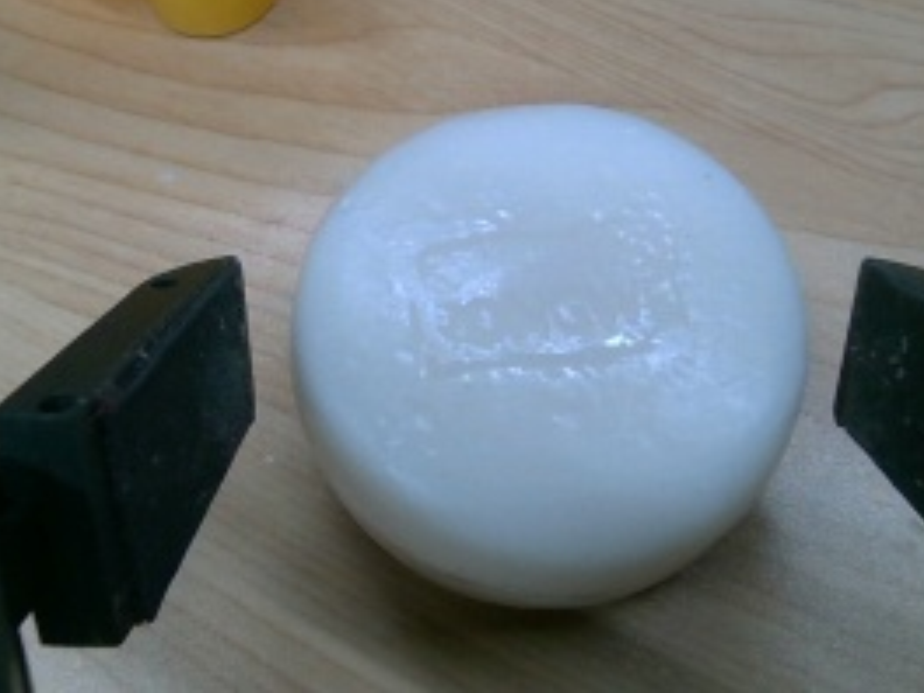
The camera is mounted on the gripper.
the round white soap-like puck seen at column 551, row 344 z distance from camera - 3.5 inches
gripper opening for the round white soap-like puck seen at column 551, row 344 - 2.4 inches
